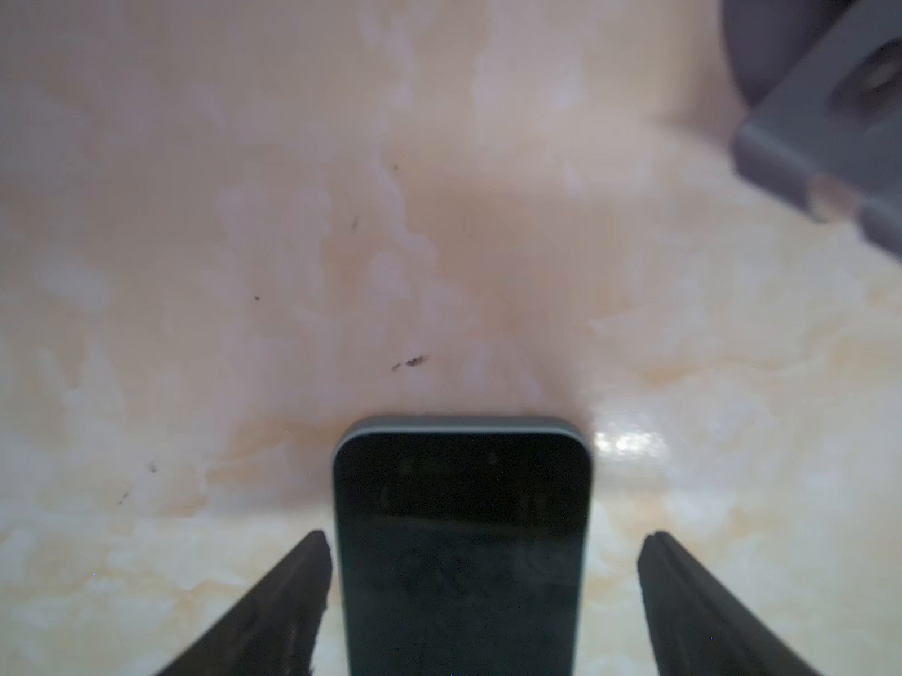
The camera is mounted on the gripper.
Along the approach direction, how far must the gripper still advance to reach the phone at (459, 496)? 0.5 in
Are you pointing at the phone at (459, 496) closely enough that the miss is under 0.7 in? Yep
